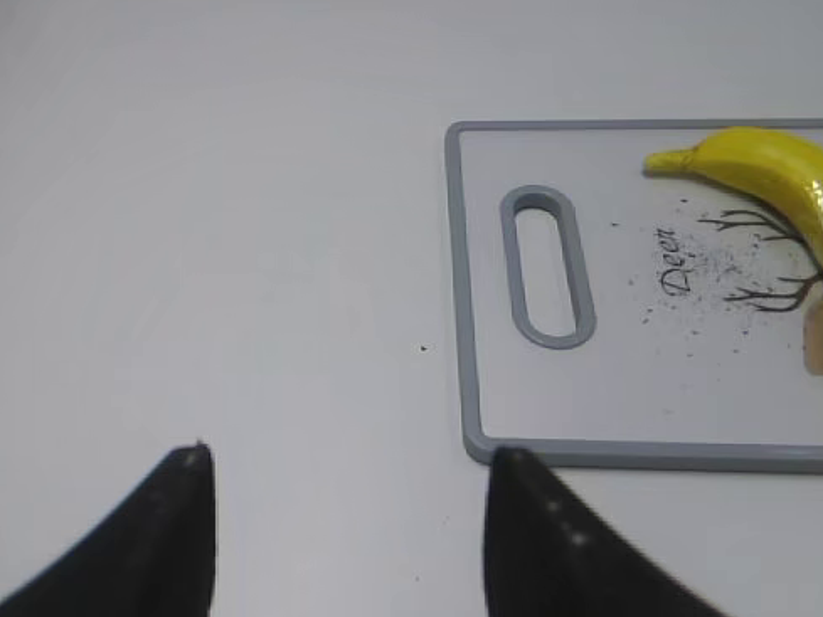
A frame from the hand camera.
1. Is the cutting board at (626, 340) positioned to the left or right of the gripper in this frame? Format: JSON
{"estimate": "right"}
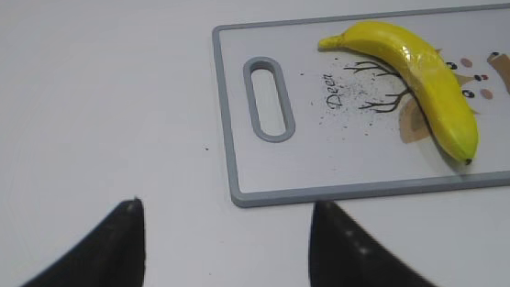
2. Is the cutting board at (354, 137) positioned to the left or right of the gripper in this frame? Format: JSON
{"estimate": "right"}
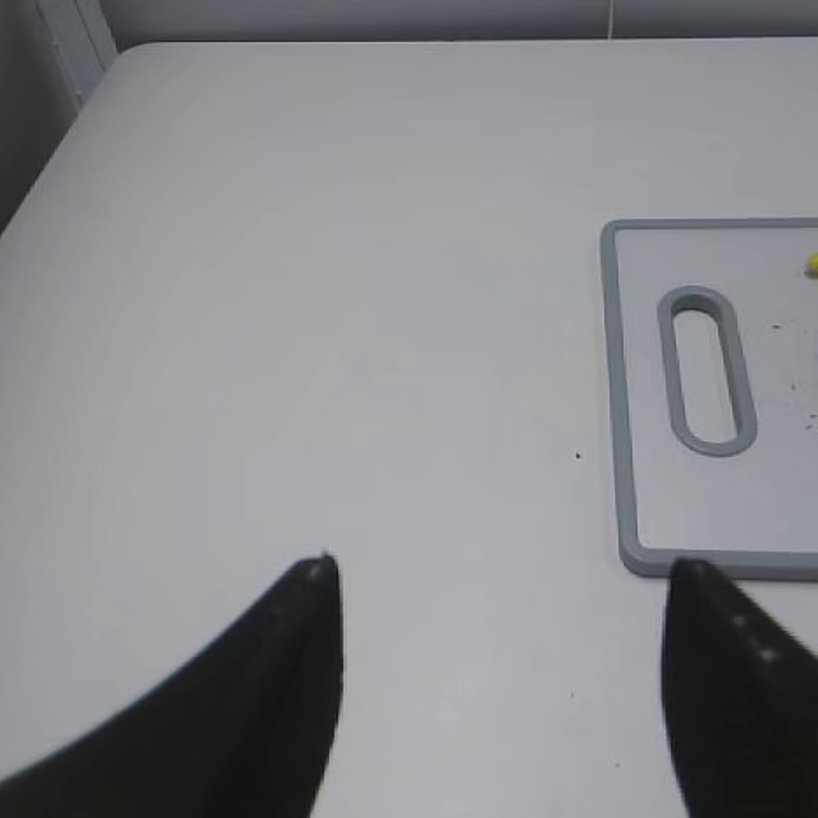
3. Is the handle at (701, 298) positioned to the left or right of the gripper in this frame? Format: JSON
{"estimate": "right"}
